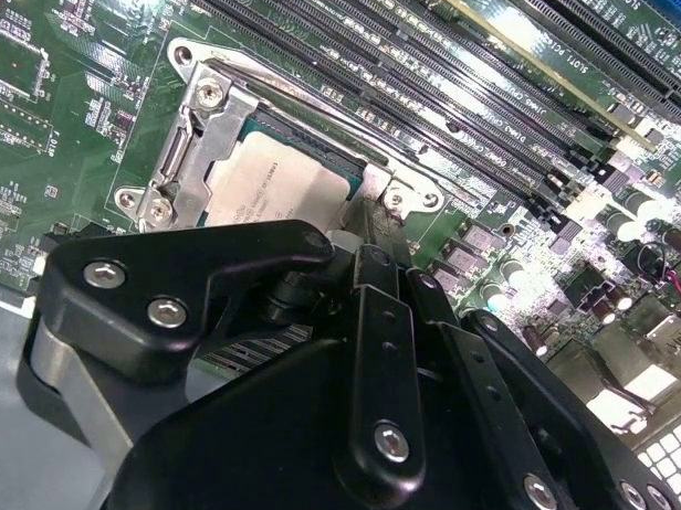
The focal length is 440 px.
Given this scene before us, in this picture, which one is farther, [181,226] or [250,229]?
[181,226]

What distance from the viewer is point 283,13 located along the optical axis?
0.130 m

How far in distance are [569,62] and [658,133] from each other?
42 mm

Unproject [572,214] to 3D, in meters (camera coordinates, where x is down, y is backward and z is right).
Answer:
(-0.013, -0.144, 0.077)

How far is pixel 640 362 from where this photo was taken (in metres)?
0.164

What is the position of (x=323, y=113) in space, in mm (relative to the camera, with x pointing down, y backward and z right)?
(-47, -144, -6)

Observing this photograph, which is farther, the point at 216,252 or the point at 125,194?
the point at 125,194

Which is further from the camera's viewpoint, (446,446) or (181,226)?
(181,226)

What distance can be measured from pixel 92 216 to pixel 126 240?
103mm

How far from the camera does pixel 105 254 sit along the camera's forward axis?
0.243ft

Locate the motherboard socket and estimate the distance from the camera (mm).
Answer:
(202,112), 141 mm

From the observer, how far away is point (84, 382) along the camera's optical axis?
0.218ft

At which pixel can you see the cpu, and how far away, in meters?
(275, 192), 0.151 meters

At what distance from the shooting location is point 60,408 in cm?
7.6

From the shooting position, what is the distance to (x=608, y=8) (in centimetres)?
12.9

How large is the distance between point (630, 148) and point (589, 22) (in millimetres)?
38

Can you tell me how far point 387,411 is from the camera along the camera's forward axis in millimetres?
68

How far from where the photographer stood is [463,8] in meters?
0.129
